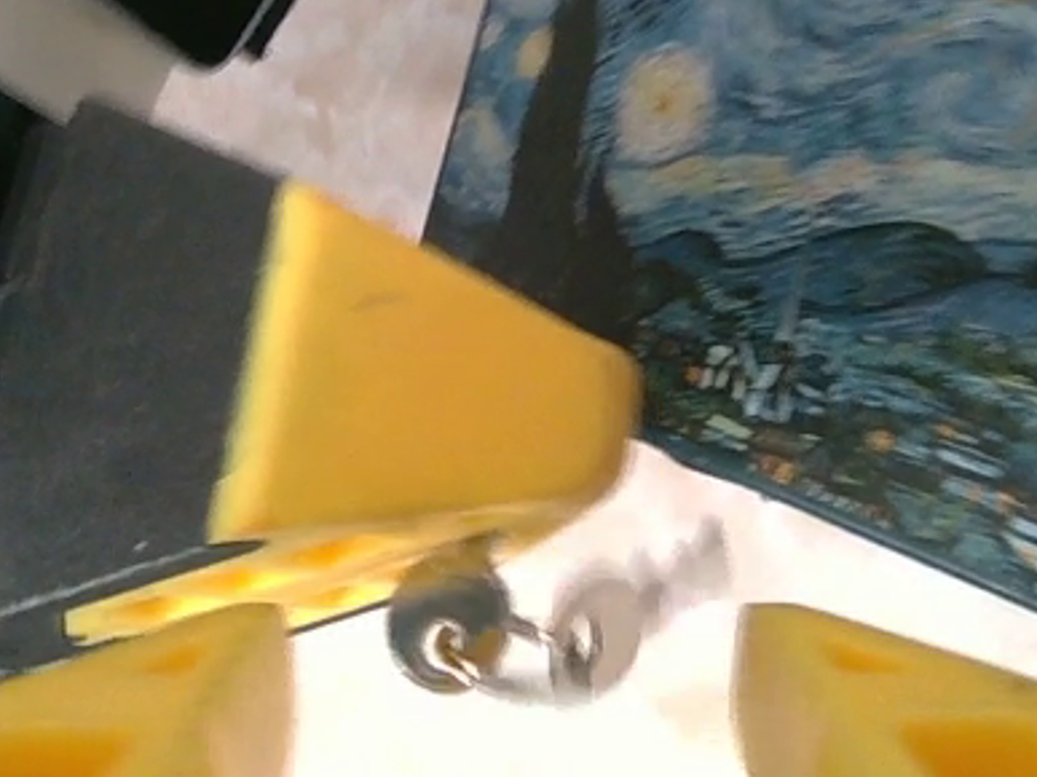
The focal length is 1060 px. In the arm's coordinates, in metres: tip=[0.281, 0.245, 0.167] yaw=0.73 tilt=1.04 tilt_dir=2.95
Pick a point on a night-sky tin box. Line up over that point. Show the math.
Night-sky tin box: pixel (939, 140)
Where the gripper would land: (934, 629)
Gap right in the picture ≈ 0.011 m
Gap up in the picture ≈ 0.071 m
Picture right, in the arm's axes = (cos(yaw), sin(yaw)) = (cos(0.73), sin(0.73)) = (0.745, 0.667)
Picture up, in the arm's axes = (-sin(yaw), cos(yaw)) = (-0.667, 0.745)
Move = gap right · picture right + gap up · picture up = 0.011 · (0.745, 0.667) + 0.071 · (-0.667, 0.745) = (-0.039, 0.060) m
New position = tip + move = (0.281, 0.245) + (-0.039, 0.060) = (0.242, 0.305) m
Distance to move = √((-0.039)² + 0.060²) = 0.072 m
Lined up before the move (within 0.02 m)? 0.072 ≥ 0.02, so no
